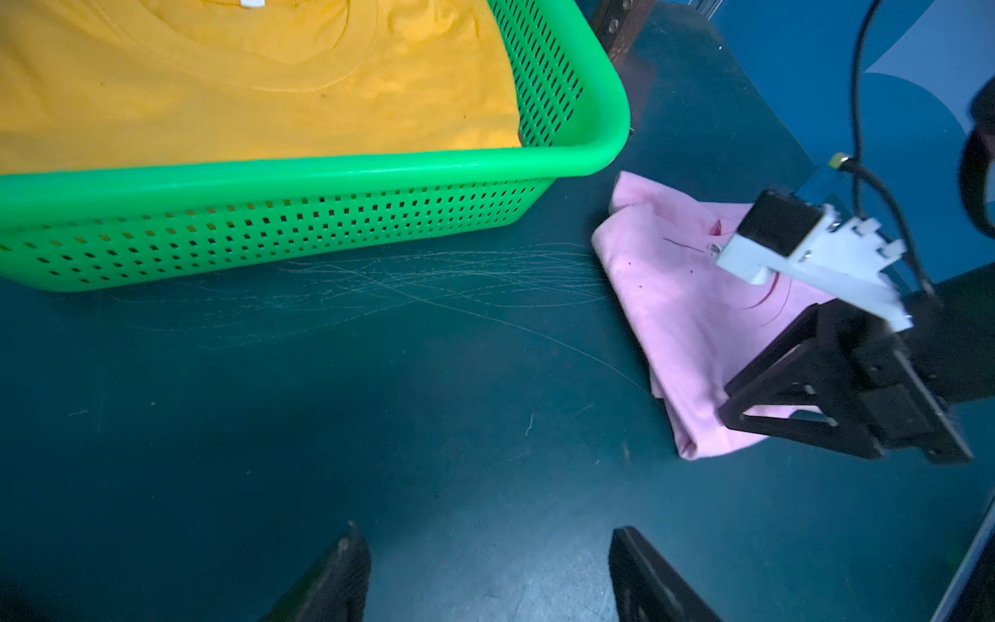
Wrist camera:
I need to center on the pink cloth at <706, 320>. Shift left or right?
Easy: right.
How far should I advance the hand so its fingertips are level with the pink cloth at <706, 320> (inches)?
Estimated 8 in.
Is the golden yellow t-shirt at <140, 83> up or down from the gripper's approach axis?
You'd move up.
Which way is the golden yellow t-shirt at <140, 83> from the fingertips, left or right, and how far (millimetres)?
Probably 193 mm left.
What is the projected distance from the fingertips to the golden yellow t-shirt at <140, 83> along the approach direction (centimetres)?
Looks like 16 cm.
